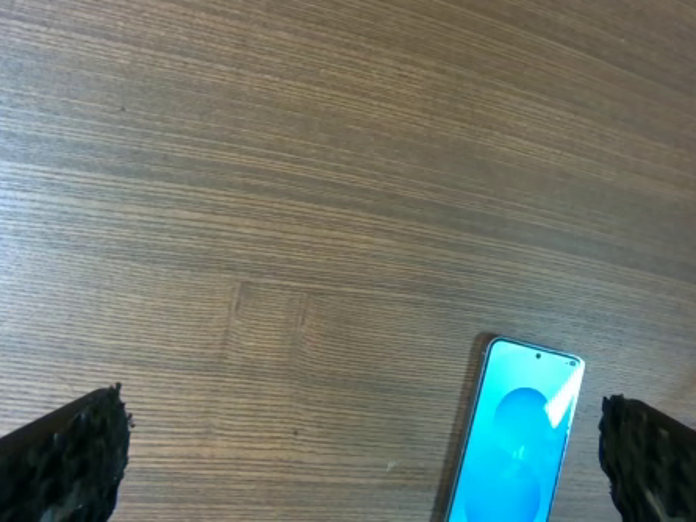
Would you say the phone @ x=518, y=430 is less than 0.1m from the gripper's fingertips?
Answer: No
